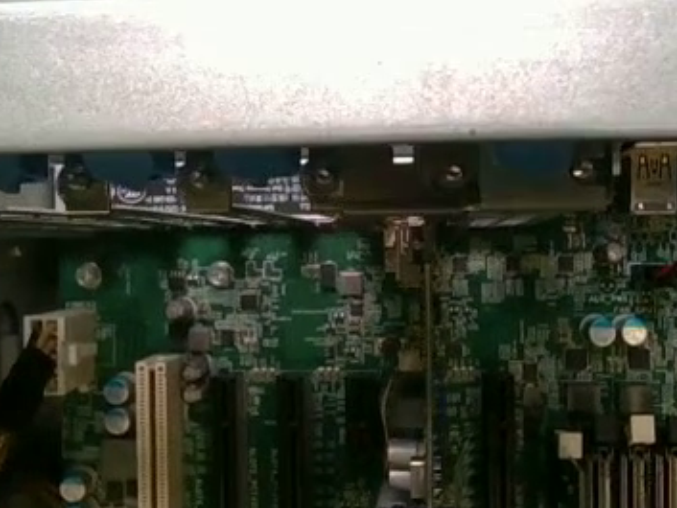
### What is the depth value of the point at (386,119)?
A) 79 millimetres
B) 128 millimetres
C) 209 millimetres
A

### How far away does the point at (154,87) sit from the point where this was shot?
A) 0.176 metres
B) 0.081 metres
B

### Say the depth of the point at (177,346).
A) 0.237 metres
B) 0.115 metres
A

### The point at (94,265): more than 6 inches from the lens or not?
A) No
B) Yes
B

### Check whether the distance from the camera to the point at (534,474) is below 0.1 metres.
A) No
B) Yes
A

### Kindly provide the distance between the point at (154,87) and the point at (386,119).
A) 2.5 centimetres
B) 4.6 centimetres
A

